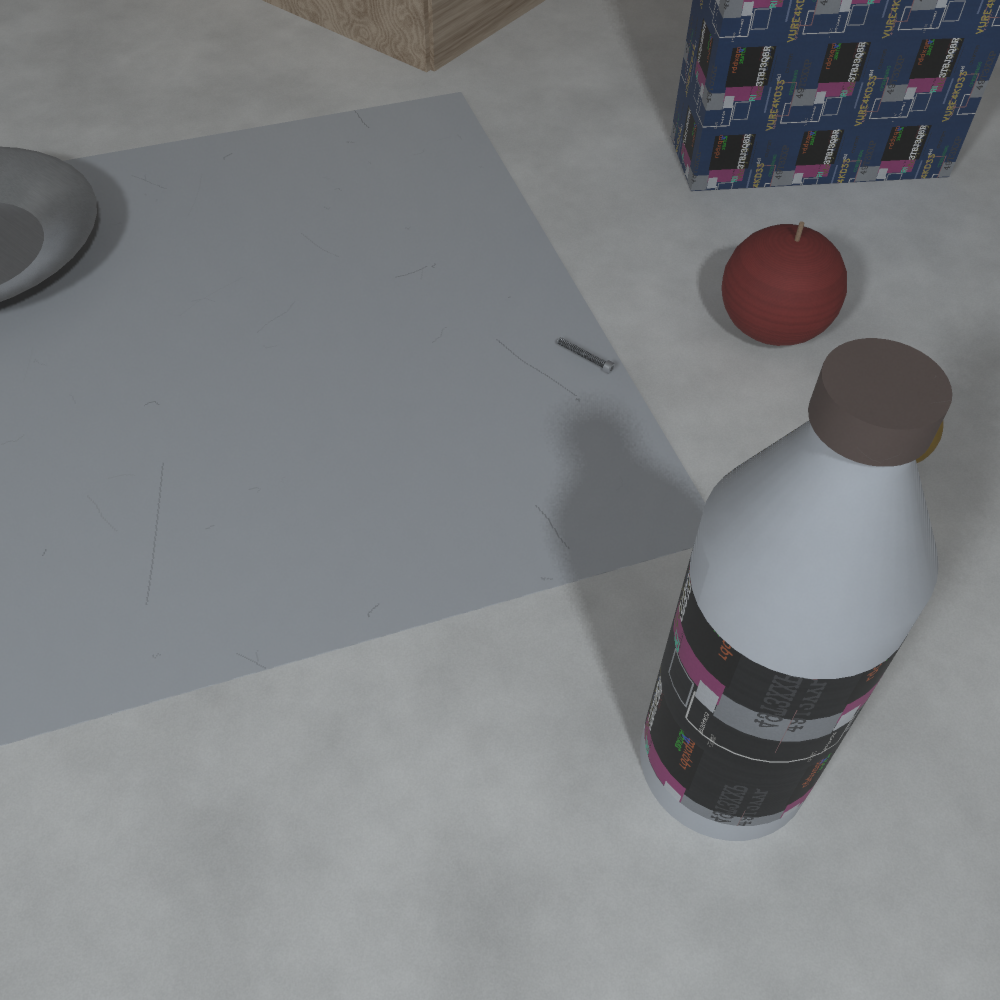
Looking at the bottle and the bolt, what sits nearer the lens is the bottle.
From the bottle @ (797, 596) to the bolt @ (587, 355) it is 28.7 cm.
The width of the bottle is 6.3 cm.
